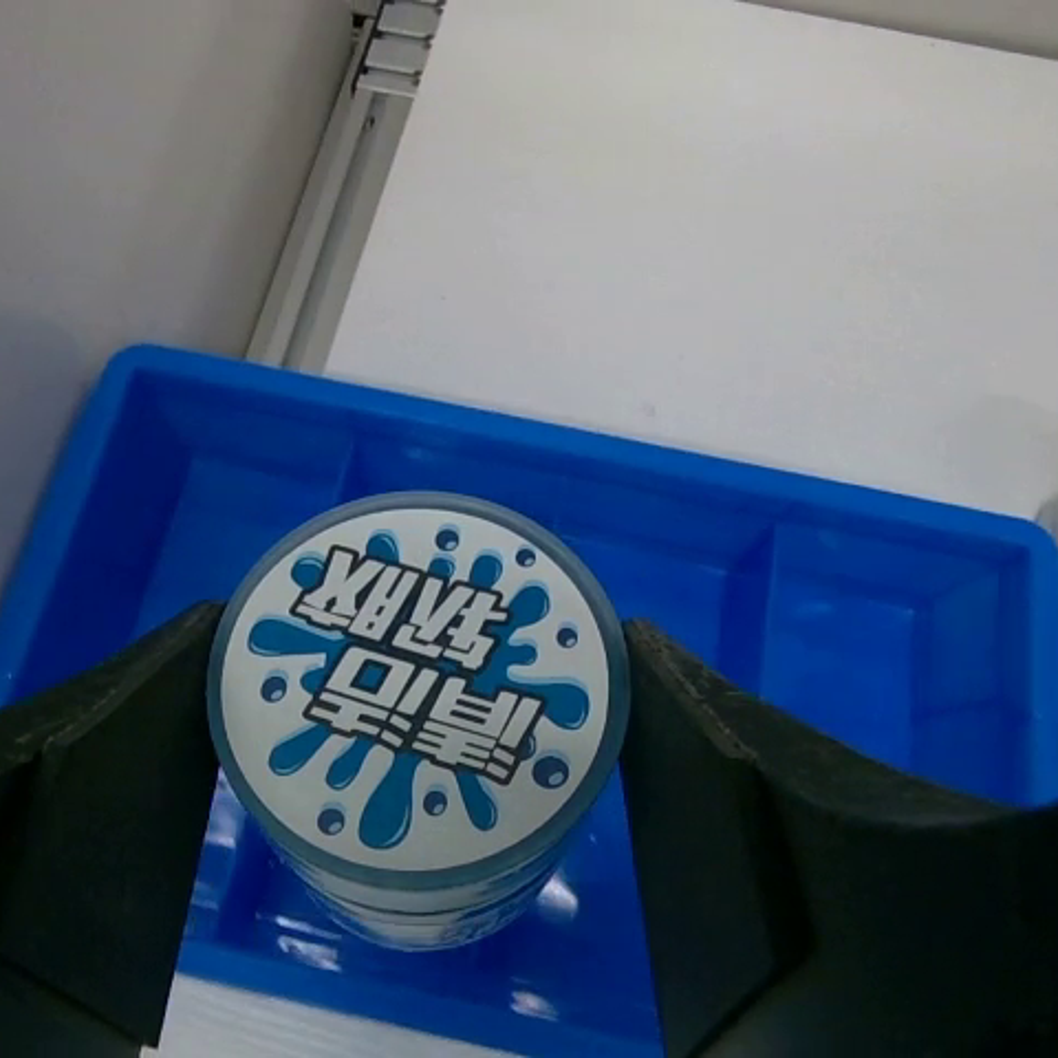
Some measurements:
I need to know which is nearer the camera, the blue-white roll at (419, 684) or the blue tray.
the blue-white roll
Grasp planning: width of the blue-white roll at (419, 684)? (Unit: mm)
61 mm
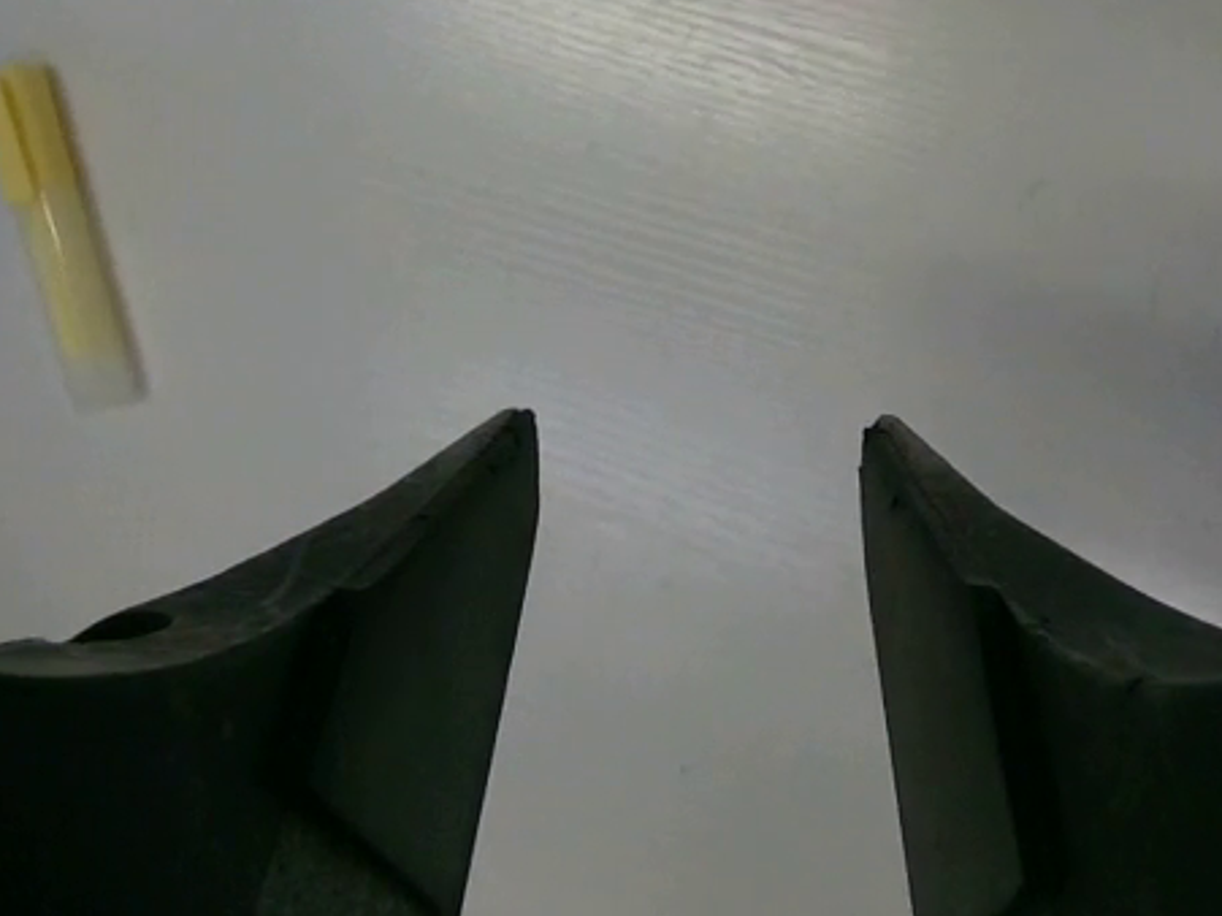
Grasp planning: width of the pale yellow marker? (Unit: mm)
22 mm
